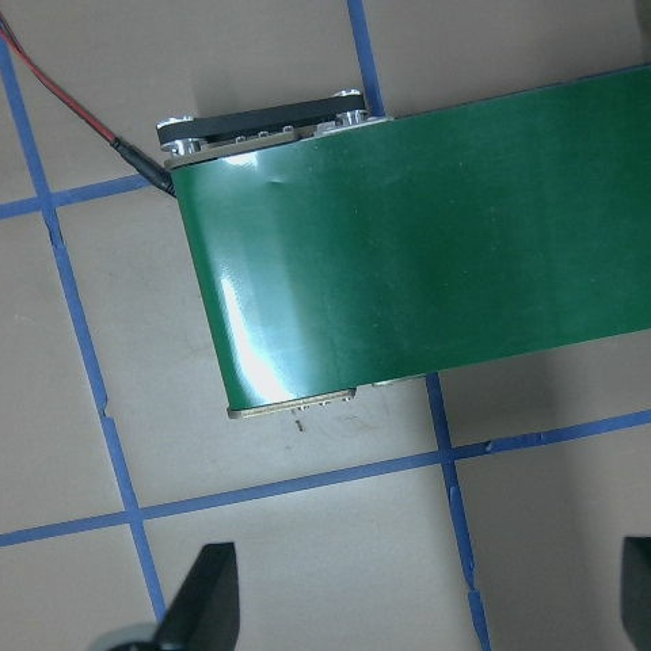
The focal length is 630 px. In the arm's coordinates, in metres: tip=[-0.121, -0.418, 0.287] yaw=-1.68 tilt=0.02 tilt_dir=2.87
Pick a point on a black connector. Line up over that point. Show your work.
Black connector: at (149, 170)
Going straight down, the gripper lands at: (399, 376)
Error right in the image ≈ -0.165 m
Error up in the image ≈ 0.133 m
Image right, in the arm's axes = (cos(yaw), sin(yaw)) = (cos(-1.68), sin(-1.68)) = (-0.109, -0.994)
Image up, in the arm's axes = (-sin(yaw), cos(yaw)) = (0.994, -0.109)
Move = error right × image right + error up × image up = -0.165 × (-0.109, -0.994) + 0.133 × (0.994, -0.109) = (0.150, 0.150) m
Goal = tip + move = (-0.121, -0.418) + (0.150, 0.150) = (0.029, -0.268) m
Distance to move = √(0.150² + 0.150²) = 0.212 m
Lined up to begin with (within 0.02 m)? 0.212 ≥ 0.02, so no
